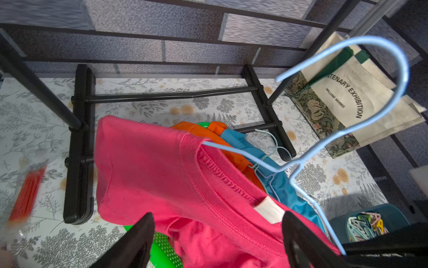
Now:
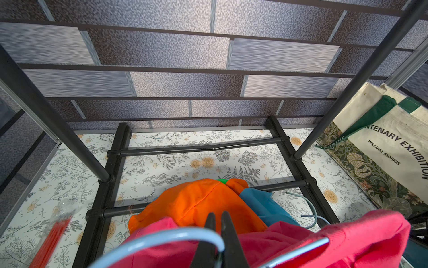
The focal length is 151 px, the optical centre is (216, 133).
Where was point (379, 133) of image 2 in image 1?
[335, 82]
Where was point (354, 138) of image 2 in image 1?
[315, 87]
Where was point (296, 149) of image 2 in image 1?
[268, 96]
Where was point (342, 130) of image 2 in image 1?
[307, 80]
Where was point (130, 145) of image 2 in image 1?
[97, 92]
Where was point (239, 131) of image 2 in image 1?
[217, 79]
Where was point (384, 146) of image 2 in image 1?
[337, 93]
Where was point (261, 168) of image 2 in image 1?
[237, 114]
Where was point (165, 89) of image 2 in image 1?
[132, 23]
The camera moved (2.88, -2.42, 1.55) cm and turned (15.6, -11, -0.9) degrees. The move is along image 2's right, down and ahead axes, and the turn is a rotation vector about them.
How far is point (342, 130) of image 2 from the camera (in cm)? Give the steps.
Match in image 1: (307, 80)
Lens distortion: small
Without the rotation = (307, 80) rotated by (-15.6, 11, 0.9) degrees = (346, 121)
Parallax in y = 121 - 130 = -9 px, too small to triangulate
Depth by eye ≈ 51.4 cm
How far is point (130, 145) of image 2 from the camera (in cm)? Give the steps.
Match in image 1: (97, 92)
Lens distortion: small
Without the rotation = (97, 92) rotated by (-15.6, 11, 0.9) degrees = (141, 135)
Parallax in x = 141 - 130 = 11 px
Pixels from centre = 141 - 216 = -75 px
Depth = (focal length * move right - pixels from centre * move ahead) / parallax = (151 * 2.88 - (-75) * 1.55) / 11 = (434.88 - (-116.25)) / 11 = 551.13 / 11 = 50.1 cm
